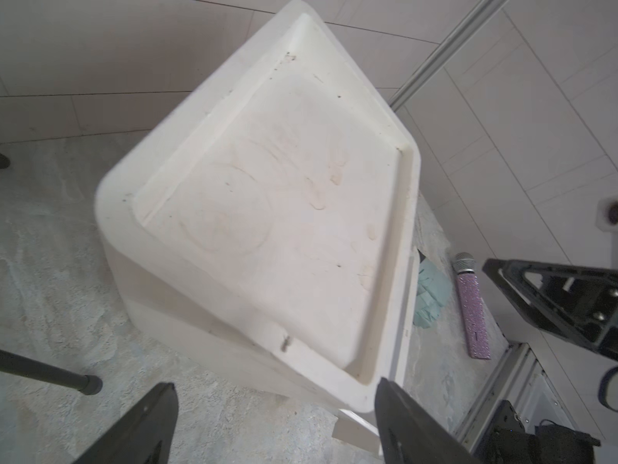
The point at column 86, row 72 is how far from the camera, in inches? 11.6 in
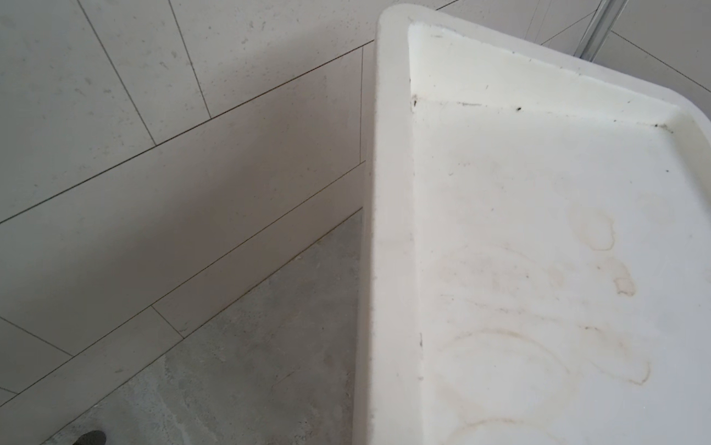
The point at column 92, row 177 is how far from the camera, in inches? 9.3 in
